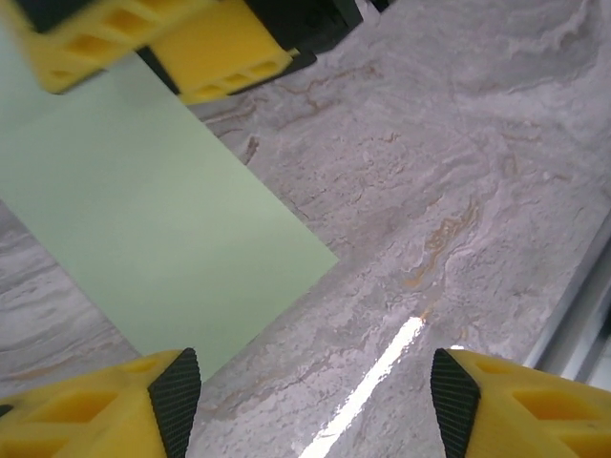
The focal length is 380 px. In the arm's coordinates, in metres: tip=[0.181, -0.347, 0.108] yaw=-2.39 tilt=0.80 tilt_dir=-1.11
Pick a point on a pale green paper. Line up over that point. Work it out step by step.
Pale green paper: pixel (189, 255)
Going straight down, the gripper lands at: (261, 361)
Offset right in the picture ~ -0.037 m
Offset up in the picture ~ 0.050 m
Picture right, in the arm's axes = (cos(yaw), sin(yaw)) = (cos(-2.39), sin(-2.39)) = (-0.731, -0.683)
Picture up, in the arm's axes = (-sin(yaw), cos(yaw)) = (0.683, -0.731)
Move = offset right * picture right + offset up * picture up = -0.037 * (-0.731, -0.683) + 0.050 * (0.683, -0.731) = (0.061, -0.011) m
Target = tip + move = (0.181, -0.347) + (0.061, -0.011) = (0.242, -0.358) m
Length of the move = sqrt(0.061**2 + (-0.011)**2) = 0.062 m
Already lined up (within 0.02 m)? 0.062 >= 0.02, so no
